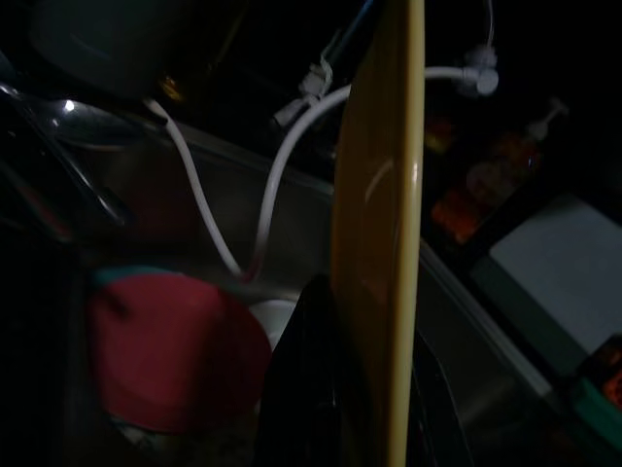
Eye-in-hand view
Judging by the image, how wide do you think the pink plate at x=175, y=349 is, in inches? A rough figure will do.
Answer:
~8 in
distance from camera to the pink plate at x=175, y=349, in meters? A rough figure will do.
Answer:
~0.43 m
